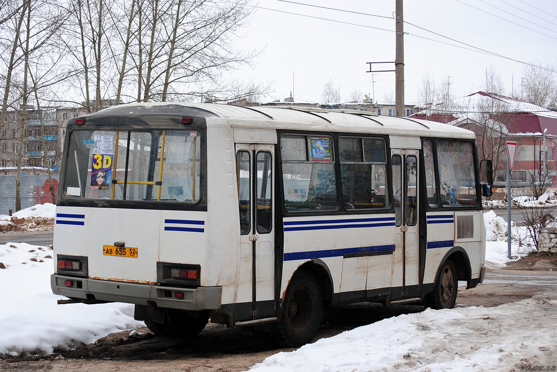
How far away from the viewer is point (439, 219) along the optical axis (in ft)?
34.9

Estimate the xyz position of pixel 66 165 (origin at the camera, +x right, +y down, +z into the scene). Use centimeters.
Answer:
(-267, -26, 840)

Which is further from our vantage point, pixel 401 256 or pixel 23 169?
pixel 23 169

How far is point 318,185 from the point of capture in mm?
8664

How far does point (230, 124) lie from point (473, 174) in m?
5.80

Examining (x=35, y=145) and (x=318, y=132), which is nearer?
(x=318, y=132)

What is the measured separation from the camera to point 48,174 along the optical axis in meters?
35.9

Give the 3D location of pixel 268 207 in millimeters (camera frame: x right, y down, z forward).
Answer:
(-113, 251, 7938)

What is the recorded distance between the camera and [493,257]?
19703mm

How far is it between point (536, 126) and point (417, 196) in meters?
60.1

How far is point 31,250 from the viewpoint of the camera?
13.6 metres

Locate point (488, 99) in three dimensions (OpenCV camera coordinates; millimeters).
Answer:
(19949, -8196, 63562)

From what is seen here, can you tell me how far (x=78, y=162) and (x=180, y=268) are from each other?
209cm

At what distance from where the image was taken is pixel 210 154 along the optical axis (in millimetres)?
7336

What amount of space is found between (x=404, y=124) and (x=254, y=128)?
350 cm

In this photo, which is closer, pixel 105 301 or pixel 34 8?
pixel 105 301

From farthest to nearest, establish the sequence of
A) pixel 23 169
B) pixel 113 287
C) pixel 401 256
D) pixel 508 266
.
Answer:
pixel 23 169
pixel 508 266
pixel 401 256
pixel 113 287

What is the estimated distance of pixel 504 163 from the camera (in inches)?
2507

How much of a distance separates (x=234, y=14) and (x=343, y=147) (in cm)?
1465

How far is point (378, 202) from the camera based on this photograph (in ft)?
31.5

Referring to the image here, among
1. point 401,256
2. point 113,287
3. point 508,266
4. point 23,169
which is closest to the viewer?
point 113,287

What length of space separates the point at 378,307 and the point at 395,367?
5799 millimetres

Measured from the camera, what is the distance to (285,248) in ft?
26.3
